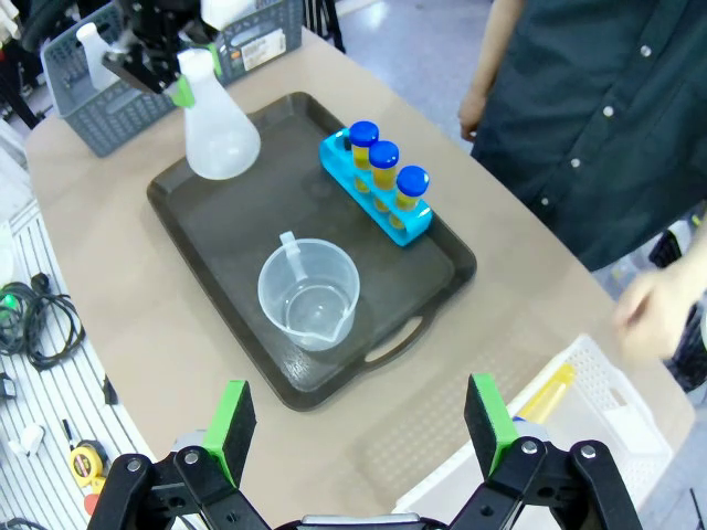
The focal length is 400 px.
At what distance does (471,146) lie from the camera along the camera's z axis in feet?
5.58

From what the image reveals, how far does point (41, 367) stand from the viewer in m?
0.56

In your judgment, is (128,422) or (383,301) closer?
(383,301)

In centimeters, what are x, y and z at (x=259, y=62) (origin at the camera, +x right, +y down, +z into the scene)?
(-16.8, -37.1, 62.6)

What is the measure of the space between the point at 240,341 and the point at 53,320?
472mm

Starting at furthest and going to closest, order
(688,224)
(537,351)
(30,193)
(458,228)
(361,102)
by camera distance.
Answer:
1. (30,193)
2. (688,224)
3. (361,102)
4. (458,228)
5. (537,351)

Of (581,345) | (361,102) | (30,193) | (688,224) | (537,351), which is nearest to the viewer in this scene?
(581,345)

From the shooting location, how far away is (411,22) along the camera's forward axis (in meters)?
2.06

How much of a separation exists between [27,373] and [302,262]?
2.063 feet

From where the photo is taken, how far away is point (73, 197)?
548 mm

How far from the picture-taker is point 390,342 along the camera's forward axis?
0.46 metres

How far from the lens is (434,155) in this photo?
56.9cm

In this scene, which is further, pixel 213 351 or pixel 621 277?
pixel 621 277

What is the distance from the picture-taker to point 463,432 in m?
0.43

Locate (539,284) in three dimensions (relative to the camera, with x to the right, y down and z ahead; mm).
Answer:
(246, 15, 495)

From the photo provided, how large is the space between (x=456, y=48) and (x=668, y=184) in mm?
1948

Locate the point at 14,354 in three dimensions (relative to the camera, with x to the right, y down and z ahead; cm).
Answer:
(-67.6, 16.3, 58.0)

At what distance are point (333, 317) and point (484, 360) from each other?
0.624 feet

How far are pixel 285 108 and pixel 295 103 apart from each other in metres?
0.02

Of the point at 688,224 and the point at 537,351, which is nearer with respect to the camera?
the point at 537,351

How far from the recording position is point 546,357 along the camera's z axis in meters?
0.46

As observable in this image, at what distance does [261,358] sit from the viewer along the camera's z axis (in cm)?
44.1

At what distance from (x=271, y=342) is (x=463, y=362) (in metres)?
0.23
